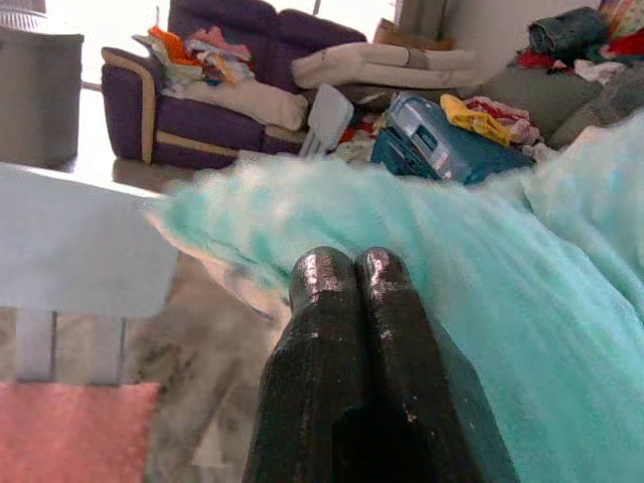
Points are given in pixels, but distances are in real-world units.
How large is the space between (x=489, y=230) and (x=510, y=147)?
1003mm

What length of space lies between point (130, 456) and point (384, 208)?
1.723ft

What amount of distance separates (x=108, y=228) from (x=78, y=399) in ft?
0.746

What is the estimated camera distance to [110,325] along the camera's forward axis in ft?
1.860

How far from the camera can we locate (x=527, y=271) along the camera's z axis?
0.415ft

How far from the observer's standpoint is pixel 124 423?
523 millimetres

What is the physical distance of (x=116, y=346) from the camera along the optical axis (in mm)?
568

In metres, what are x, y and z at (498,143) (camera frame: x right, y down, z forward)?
(0.428, -0.239, 1.012)

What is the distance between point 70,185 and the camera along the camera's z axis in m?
0.502

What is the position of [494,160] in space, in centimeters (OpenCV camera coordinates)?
(37.4, -17.6, 90.6)

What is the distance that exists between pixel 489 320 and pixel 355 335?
5.8 cm

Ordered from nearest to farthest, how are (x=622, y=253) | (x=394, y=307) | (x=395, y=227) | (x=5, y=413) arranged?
(x=394, y=307) → (x=395, y=227) → (x=622, y=253) → (x=5, y=413)

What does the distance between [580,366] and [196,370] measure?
1038 millimetres

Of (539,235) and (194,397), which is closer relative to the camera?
(539,235)

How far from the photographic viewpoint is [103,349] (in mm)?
566

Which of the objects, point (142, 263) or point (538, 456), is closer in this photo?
point (538, 456)

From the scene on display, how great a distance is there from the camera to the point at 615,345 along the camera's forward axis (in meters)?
0.113

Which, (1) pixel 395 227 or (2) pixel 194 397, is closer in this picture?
(1) pixel 395 227

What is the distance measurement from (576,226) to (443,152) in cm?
82.2

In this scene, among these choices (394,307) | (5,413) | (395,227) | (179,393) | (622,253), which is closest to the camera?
(394,307)

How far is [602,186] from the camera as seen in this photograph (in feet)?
0.570

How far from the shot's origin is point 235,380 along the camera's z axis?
1030 millimetres

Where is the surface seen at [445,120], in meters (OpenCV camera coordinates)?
(0.308, -0.309, 1.057)
